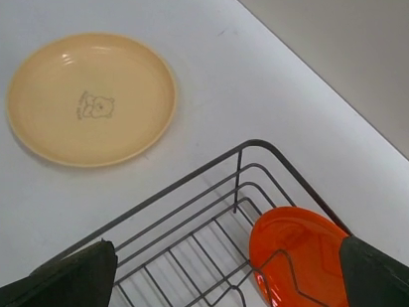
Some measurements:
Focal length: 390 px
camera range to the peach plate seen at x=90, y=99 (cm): 49.5
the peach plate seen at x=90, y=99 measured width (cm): 19.8
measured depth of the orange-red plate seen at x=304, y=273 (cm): 36.5
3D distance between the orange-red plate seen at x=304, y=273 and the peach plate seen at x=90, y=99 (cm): 34.1
